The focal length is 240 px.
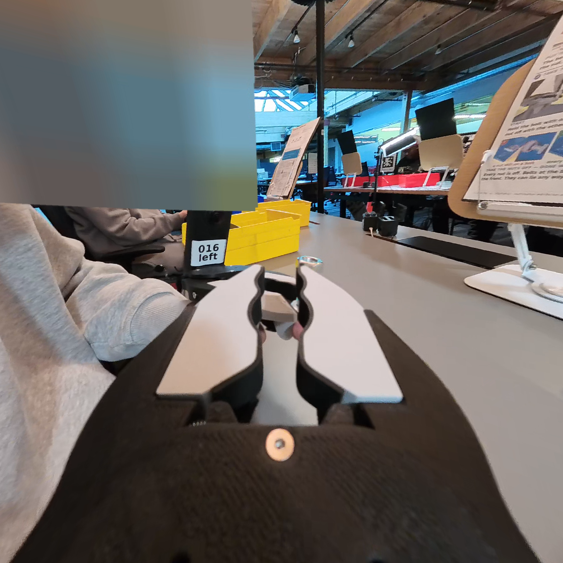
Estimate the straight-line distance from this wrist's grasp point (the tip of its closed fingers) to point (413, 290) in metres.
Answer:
0.37

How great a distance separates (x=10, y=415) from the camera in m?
0.17

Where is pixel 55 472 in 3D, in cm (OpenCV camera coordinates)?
(-17.3, 14.6, 18.1)

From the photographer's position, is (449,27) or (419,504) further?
(449,27)

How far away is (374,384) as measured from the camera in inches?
2.67

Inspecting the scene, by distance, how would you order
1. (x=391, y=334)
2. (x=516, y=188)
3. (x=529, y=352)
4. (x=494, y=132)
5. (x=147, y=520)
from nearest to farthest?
1. (x=147, y=520)
2. (x=391, y=334)
3. (x=529, y=352)
4. (x=516, y=188)
5. (x=494, y=132)

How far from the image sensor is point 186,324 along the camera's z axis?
0.09 metres

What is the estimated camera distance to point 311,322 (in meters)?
0.09

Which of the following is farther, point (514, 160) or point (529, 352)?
point (514, 160)

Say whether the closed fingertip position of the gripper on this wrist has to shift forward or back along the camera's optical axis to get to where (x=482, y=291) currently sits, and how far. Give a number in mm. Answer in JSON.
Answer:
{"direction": "forward", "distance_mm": 256}

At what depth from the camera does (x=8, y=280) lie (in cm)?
22.3

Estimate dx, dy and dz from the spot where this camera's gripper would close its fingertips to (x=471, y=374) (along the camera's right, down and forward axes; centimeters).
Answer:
(20.2, 10.6, 10.5)

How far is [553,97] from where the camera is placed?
1.037 feet

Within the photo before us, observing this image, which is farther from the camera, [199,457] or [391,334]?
[391,334]

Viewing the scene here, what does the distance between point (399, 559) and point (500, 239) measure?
2960 mm

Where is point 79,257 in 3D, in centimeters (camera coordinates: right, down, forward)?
(-28.3, -3.4, 33.2)

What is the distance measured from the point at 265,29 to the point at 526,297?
576.2 cm

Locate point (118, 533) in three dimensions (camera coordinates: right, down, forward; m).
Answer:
(-0.027, 0.042, 0.039)

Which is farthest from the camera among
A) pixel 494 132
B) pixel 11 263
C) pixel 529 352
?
pixel 494 132

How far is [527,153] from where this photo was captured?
0.33 metres

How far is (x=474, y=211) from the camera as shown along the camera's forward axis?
0.38 m

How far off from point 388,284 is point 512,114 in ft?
1.01

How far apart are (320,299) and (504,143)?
0.46 meters

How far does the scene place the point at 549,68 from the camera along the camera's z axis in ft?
1.07

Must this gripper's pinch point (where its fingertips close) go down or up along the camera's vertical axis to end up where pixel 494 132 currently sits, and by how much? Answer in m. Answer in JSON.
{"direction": "up", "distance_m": 0.227}

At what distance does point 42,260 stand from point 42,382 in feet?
0.40

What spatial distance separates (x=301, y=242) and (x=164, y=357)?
727 millimetres
